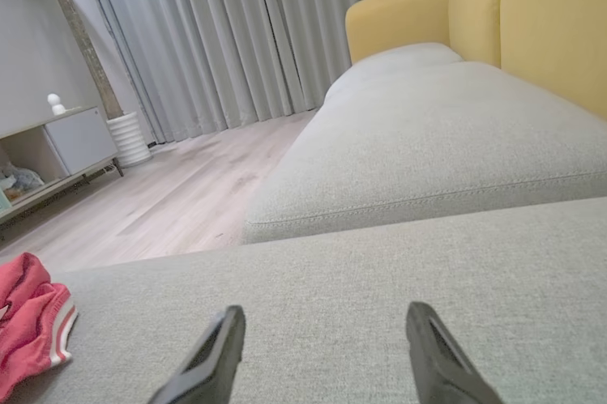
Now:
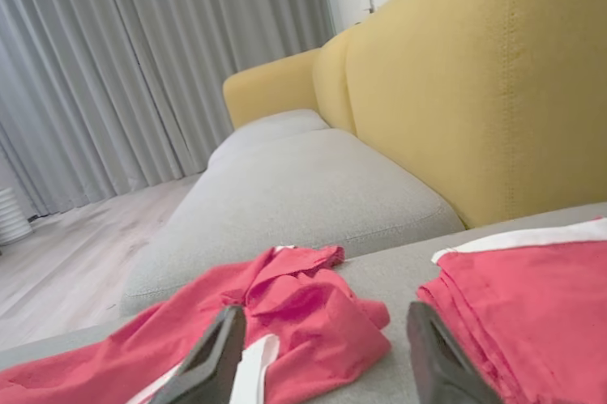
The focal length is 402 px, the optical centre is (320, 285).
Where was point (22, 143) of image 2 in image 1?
[147, 70]
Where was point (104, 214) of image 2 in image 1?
[216, 146]
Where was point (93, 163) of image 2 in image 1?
[209, 94]
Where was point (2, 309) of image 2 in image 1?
[121, 226]
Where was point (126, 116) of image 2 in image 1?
[244, 46]
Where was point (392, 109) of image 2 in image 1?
[571, 33]
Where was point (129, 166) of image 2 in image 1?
[242, 99]
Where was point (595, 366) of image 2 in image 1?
out of view
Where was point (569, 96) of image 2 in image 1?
out of view
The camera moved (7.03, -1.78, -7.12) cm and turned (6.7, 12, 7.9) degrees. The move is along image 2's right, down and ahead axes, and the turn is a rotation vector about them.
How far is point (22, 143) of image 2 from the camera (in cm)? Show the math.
Match in image 1: (147, 70)
Lens distortion: too large to triangulate
Depth by eye ≈ 331.4 cm
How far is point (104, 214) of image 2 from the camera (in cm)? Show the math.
Match in image 1: (216, 146)
Lens distortion: small
With the camera's turn undone = (216, 146) rotated by (-6.7, -12, -7.9) degrees = (108, 210)
Parallax in x = 108 - 104 = 4 px, too small to triangulate
Depth by eye ≈ 294.6 cm
